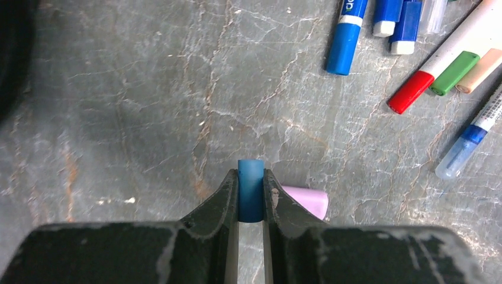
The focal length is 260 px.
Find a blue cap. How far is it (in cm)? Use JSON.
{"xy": [344, 44], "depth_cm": 16.2}
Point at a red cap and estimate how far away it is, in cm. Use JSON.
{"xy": [421, 81], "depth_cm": 17.1}
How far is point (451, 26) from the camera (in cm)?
17.1
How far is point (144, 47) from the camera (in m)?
0.173
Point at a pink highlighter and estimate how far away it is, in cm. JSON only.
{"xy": [311, 198], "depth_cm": 18.4}
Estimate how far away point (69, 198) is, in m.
0.200
